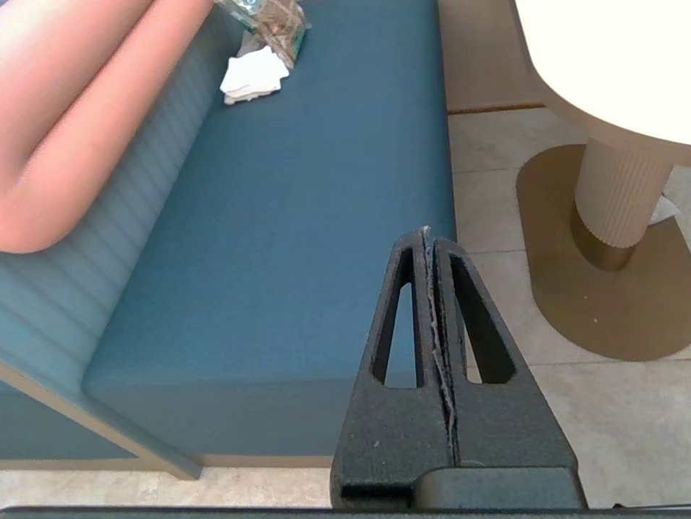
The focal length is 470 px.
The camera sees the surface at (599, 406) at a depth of 97.1 cm.
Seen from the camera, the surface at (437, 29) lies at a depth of 115.1 cm.
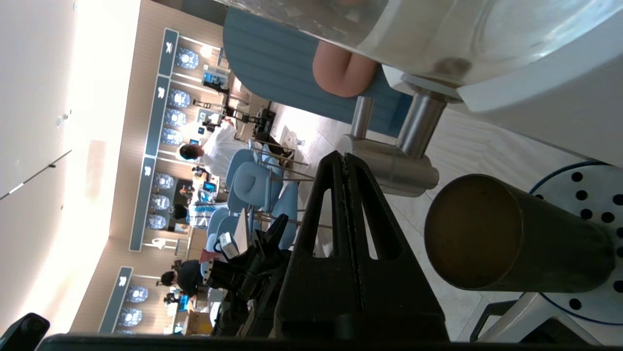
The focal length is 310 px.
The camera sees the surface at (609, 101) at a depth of 11.1 cm.
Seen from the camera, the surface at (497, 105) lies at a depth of 12.2 cm.
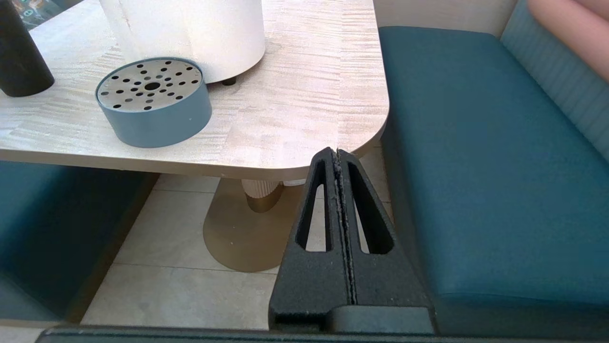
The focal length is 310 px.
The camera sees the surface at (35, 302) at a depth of 71.9 cm.
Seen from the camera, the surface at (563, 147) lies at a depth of 67.3 cm.
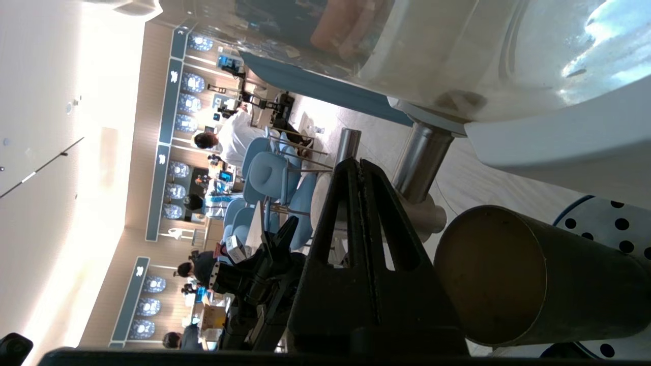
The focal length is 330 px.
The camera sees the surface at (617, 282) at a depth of 20.4 cm.
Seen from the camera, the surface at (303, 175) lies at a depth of 299.6 cm.
